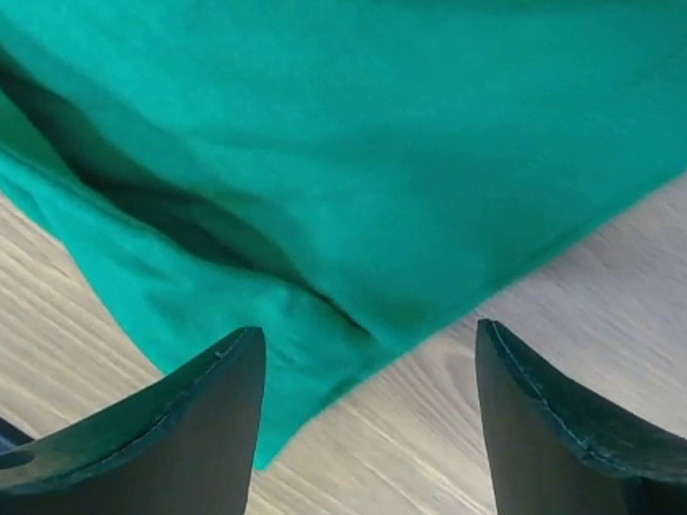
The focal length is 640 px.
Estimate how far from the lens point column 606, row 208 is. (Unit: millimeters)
Roughly 140 mm.

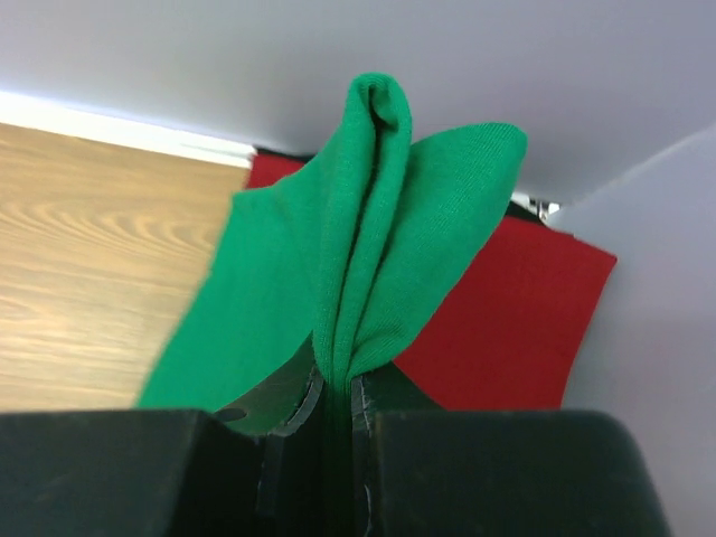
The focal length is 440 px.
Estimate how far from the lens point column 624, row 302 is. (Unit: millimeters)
Roughly 301 mm.

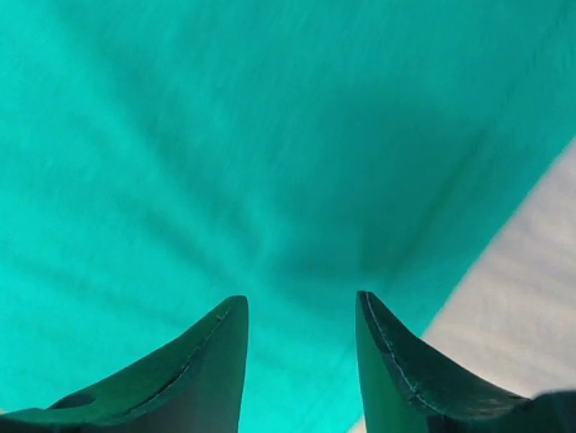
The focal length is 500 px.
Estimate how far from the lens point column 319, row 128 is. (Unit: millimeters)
Roughly 133 mm.

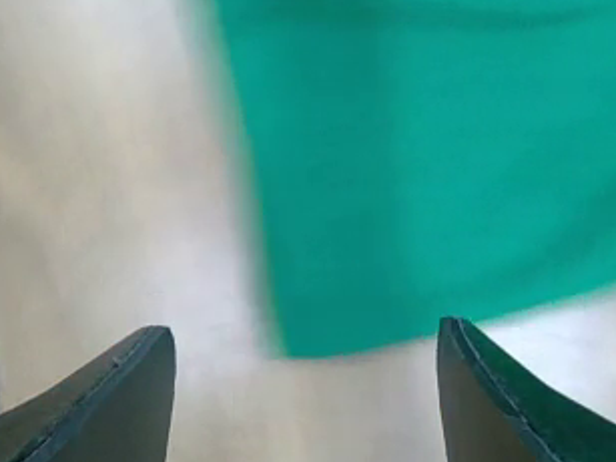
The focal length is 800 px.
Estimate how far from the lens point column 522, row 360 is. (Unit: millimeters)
Roughly 224 mm.

